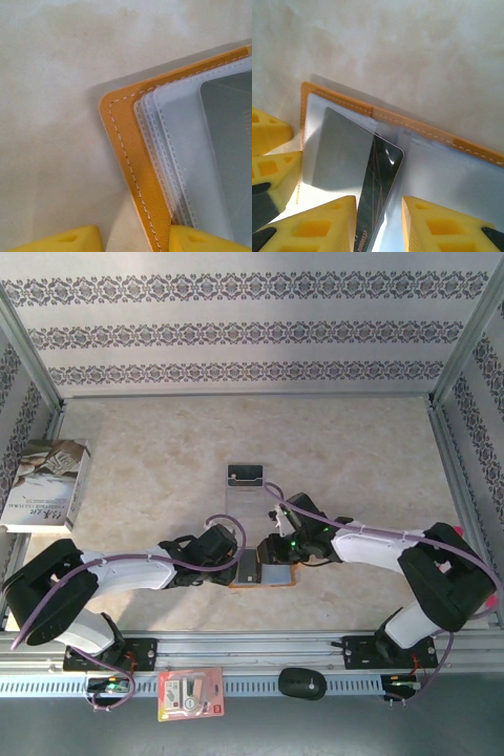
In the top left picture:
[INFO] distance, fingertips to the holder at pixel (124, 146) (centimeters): 3.3
